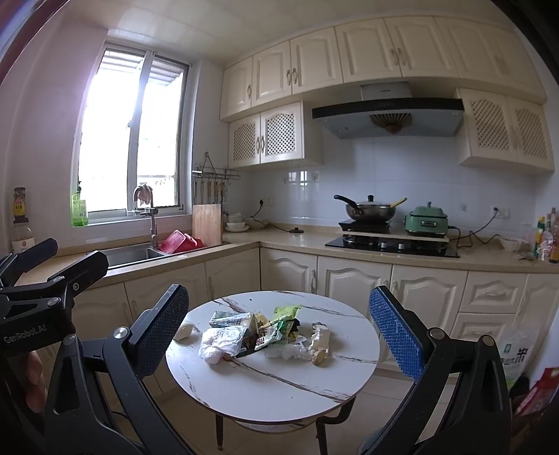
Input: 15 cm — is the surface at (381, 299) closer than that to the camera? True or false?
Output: True
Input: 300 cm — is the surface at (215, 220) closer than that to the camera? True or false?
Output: True
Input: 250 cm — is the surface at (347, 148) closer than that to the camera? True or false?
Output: True
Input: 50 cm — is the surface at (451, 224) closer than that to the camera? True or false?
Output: False
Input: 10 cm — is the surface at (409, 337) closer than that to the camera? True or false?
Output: True
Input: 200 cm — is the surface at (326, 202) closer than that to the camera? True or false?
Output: True
